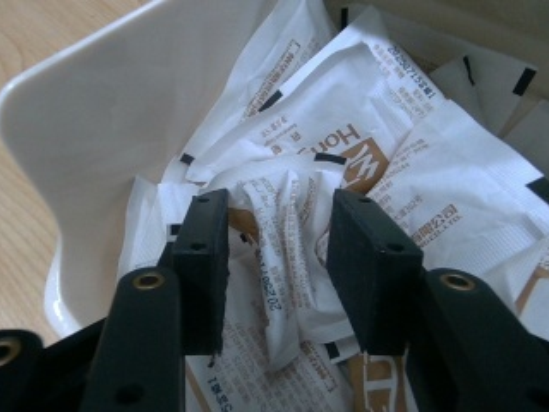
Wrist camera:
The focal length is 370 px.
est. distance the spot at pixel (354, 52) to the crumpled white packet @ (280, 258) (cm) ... 6.0
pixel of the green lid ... Can't see any green lid.
